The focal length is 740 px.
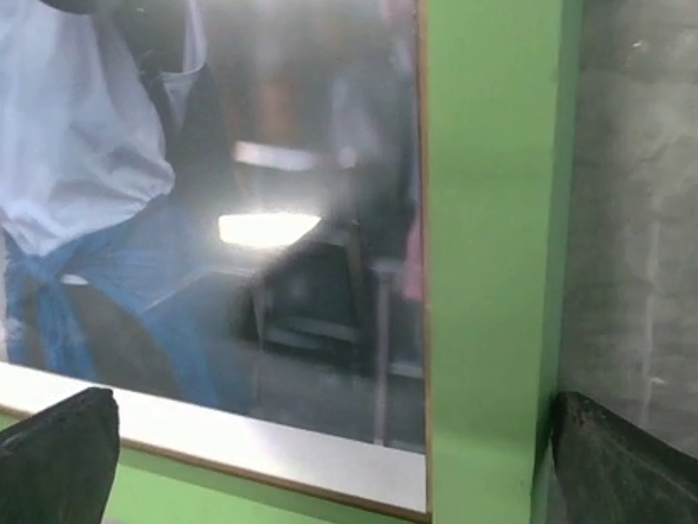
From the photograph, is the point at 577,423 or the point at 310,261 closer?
the point at 577,423

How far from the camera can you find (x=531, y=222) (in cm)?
12.3

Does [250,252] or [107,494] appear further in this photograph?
[250,252]

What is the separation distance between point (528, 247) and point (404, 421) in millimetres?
52

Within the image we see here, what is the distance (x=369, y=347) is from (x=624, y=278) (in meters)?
0.053

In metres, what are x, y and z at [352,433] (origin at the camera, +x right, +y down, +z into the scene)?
(0.001, 0.039, 0.164)

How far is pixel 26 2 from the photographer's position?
6.55 inches

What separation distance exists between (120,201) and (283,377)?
0.183ft

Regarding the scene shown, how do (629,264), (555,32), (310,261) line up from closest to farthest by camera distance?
(555,32) < (629,264) < (310,261)

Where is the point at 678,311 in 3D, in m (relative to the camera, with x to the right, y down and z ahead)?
(0.061, 0.009, 0.134)

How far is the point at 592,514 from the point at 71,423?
0.088m

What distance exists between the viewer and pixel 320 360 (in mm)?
162

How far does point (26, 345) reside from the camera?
20.4 centimetres

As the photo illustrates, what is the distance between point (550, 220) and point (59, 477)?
0.091 m

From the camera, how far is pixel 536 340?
129 mm

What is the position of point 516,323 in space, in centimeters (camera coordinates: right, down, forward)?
(3.0, 1.1, 13.0)

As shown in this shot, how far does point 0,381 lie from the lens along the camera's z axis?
21.3 centimetres

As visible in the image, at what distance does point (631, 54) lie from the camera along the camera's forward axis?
0.123 meters

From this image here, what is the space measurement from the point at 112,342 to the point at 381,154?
0.092 metres

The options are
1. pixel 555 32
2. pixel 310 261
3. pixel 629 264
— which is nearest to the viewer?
pixel 555 32

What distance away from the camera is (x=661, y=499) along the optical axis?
0.090 meters

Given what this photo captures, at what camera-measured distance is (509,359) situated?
133 mm

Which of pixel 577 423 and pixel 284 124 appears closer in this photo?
pixel 577 423
